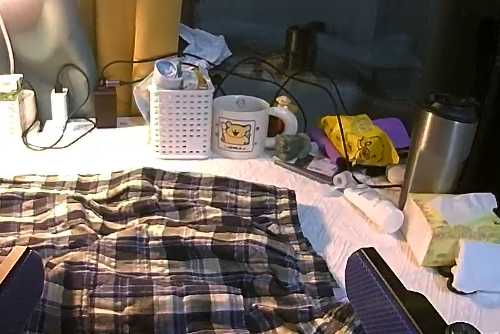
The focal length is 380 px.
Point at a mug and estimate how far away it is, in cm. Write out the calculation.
Pixel: (242, 125)
Endpoints: (213, 127), (297, 127)
Size in the image = 297 - 213 = 84 px
Physical size: about 14.2 cm
Depth = focal length * physical size / size in the image = 380 * 14.2 / 84 = 64.2 cm
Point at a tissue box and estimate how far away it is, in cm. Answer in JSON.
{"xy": [457, 232], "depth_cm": 33.4}
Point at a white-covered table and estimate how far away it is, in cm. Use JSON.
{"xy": [329, 229], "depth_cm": 43.8}
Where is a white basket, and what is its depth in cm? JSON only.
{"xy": [183, 119], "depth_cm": 58.2}
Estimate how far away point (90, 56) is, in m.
0.616
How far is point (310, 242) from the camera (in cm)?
40.1
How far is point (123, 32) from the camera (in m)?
0.611
